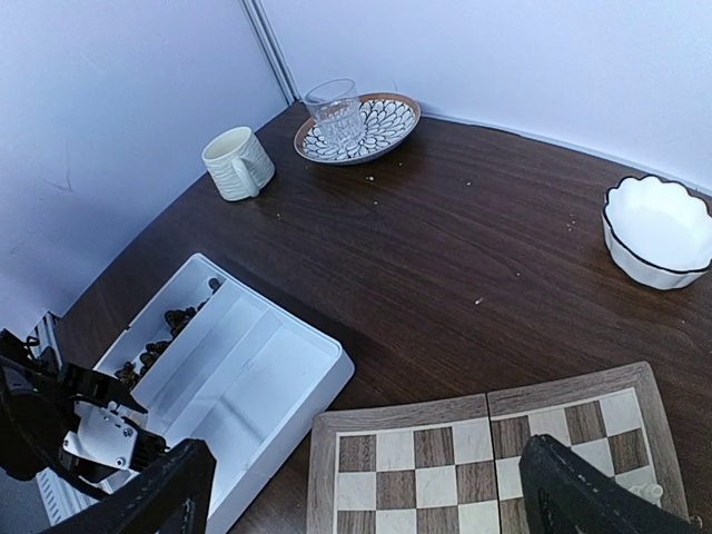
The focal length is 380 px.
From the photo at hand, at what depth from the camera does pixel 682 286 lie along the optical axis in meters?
0.280

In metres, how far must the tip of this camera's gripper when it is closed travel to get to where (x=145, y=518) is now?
0.058

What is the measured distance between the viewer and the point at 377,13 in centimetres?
53.0

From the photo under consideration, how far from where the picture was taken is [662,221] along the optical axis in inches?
12.88

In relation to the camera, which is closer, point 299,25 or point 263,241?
point 263,241

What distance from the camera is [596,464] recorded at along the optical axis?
0.680 ft

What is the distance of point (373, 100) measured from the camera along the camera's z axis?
62.9cm

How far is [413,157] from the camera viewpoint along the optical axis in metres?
0.532

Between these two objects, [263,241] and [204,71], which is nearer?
[263,241]

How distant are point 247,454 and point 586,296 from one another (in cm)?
35.5

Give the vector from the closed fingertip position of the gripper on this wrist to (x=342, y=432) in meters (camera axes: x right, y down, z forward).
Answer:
(-0.017, 0.080, 0.191)

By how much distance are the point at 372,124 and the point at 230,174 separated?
0.807ft

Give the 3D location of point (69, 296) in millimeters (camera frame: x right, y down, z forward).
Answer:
(-581, 64, 594)

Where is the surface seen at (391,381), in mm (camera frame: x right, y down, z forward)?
(27, 105, 328)

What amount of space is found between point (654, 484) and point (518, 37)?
52.0 cm

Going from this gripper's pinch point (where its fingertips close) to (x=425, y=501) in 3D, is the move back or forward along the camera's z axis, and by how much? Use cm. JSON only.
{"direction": "forward", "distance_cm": 13.8}

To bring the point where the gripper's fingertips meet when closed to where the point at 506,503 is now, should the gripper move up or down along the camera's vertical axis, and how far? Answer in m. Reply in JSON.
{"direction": "down", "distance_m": 0.111}

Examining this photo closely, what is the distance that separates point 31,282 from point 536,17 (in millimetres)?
932

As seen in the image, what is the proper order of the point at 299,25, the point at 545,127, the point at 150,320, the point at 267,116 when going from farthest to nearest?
the point at 267,116 > the point at 299,25 > the point at 545,127 > the point at 150,320

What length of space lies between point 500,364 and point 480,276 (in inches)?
3.90

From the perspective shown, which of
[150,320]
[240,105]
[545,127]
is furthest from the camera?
[240,105]

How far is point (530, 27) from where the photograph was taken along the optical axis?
1.298 feet

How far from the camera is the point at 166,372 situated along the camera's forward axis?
382mm

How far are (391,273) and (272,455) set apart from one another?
0.222 meters

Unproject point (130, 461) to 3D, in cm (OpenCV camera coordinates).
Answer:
(-16.8, 14.3, 21.3)

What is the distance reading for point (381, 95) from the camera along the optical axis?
61.9 centimetres

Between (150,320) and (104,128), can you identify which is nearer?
(150,320)
